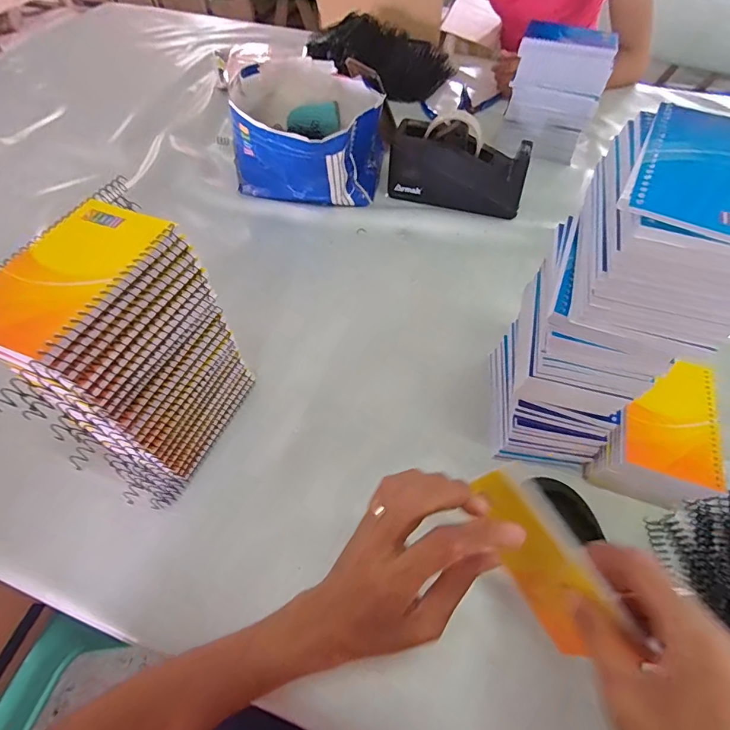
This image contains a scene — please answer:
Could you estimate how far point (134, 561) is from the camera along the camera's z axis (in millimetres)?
378

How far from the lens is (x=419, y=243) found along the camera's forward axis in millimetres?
607

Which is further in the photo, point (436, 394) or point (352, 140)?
point (352, 140)

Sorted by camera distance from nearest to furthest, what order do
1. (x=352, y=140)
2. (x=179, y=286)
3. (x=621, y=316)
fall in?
(x=621, y=316), (x=179, y=286), (x=352, y=140)

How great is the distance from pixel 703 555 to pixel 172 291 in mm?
495

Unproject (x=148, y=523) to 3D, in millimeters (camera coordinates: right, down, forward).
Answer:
(-199, 146, 392)

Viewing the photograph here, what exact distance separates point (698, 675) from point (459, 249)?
0.506 metres

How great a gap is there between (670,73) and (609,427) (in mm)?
2494

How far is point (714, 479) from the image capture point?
362mm

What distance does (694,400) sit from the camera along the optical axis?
1.320 ft

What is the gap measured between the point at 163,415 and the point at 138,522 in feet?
0.367

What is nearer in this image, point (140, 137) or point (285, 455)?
point (285, 455)

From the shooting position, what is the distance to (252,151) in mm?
591

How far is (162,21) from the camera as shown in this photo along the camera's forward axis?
1.092m

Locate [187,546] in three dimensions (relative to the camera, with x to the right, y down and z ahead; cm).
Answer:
(-16.5, 16.9, 39.6)

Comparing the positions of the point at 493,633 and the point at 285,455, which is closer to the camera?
the point at 493,633

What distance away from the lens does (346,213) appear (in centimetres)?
63.9

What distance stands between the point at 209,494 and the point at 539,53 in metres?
0.730

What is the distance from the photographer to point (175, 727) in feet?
0.915

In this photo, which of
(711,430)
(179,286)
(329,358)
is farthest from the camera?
(329,358)

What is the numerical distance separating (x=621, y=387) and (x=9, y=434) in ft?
1.838

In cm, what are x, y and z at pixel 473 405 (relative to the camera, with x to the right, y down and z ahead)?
(12.1, 4.5, 47.5)

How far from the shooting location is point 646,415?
0.411 meters
